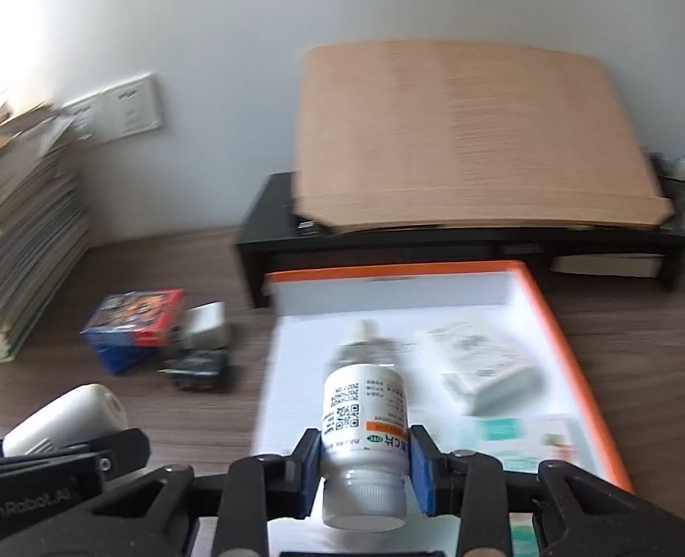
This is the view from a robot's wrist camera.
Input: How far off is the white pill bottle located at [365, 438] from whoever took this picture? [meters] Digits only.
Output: 0.118
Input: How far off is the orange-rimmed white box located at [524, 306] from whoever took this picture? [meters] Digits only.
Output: 0.339
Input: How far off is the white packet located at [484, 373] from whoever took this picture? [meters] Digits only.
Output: 0.282
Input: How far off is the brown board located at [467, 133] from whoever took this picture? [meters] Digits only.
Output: 0.401
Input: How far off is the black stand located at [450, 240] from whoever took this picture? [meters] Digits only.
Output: 0.372
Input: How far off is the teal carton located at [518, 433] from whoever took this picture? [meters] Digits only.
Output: 0.230
